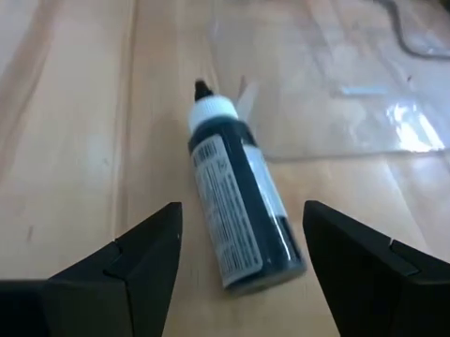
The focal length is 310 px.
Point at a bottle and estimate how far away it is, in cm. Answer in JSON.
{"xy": [232, 211], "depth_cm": 12.4}
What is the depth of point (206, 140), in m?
0.144
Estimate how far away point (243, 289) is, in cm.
12.3
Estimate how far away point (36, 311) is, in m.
0.035
